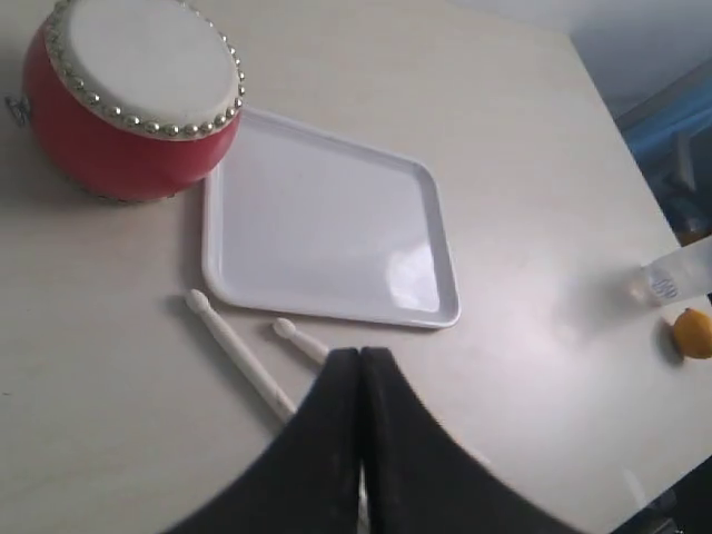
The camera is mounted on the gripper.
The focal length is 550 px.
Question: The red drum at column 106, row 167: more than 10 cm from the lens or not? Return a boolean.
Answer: true

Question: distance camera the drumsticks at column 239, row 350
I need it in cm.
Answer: 40.4 cm from the camera.

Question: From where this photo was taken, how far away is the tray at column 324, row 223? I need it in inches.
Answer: The tray at column 324, row 223 sits about 19.9 in away.

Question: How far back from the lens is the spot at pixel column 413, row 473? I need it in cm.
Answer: It's 7.2 cm away.

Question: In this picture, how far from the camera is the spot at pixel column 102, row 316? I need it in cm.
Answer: 36.8 cm or so.

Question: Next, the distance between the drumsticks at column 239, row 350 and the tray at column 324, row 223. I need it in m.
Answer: roughly 0.151 m

